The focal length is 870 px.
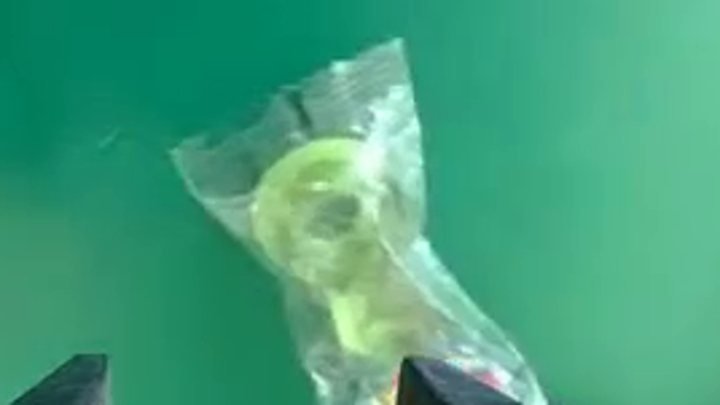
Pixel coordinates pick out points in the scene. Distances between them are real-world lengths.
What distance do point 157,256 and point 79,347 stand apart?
2.1 centimetres

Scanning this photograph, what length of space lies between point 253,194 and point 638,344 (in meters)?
0.10

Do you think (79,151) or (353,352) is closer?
(79,151)

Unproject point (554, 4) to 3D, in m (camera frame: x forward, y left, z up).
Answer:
(0.155, -0.031, 0.032)

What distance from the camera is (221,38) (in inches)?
5.25

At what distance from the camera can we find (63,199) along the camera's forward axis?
0.13 metres

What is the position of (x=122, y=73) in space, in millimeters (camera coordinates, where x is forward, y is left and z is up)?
(129, 36, 19)

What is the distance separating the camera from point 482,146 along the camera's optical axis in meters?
0.16

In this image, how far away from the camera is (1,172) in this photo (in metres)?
0.13

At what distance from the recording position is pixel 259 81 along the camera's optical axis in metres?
0.14

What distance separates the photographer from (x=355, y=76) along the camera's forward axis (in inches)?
5.60

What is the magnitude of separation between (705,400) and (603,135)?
3.04 inches

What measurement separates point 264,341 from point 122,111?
0.05 m

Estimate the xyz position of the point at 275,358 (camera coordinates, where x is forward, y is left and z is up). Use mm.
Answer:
(161, 16, -29)

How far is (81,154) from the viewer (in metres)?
0.13

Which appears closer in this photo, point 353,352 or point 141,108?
point 141,108

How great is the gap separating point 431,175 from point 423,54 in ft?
0.07

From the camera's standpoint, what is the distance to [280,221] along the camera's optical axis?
145 millimetres

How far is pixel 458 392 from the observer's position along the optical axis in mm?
95

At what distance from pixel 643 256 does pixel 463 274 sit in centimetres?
3.9
